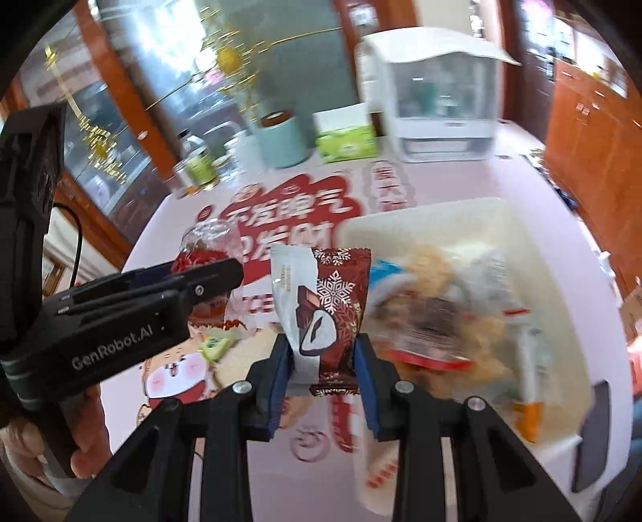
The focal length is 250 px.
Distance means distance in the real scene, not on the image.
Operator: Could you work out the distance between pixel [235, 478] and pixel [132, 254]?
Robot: About 78.9 centimetres apart.
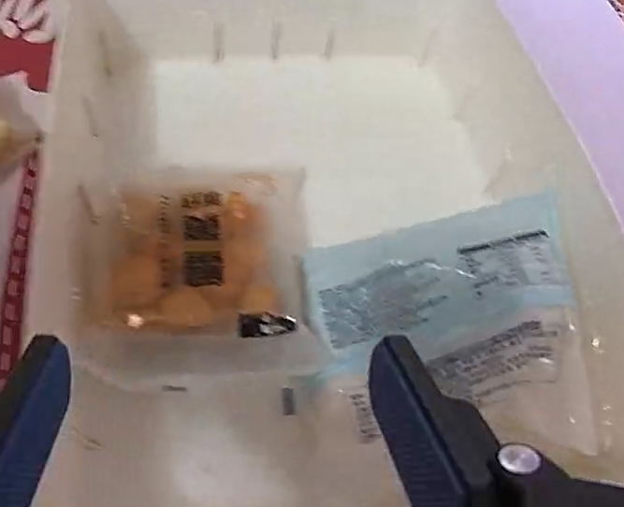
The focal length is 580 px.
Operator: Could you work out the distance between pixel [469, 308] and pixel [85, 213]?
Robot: About 16.9 centimetres apart.
